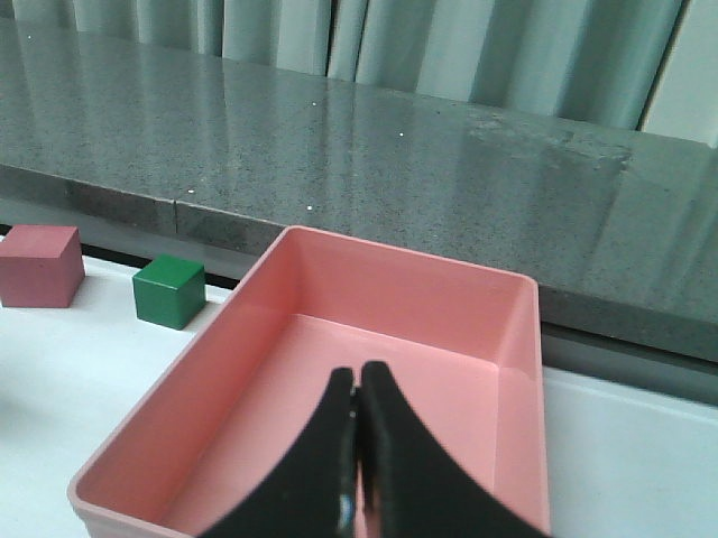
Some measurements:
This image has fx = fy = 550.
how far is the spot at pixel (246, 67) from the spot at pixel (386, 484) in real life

102.6 centimetres

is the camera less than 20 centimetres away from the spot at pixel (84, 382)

no

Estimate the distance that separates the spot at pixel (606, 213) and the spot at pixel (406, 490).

65.1 centimetres

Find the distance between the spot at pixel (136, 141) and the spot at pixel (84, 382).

32.8 centimetres

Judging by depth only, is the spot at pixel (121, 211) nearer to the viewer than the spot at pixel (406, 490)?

no

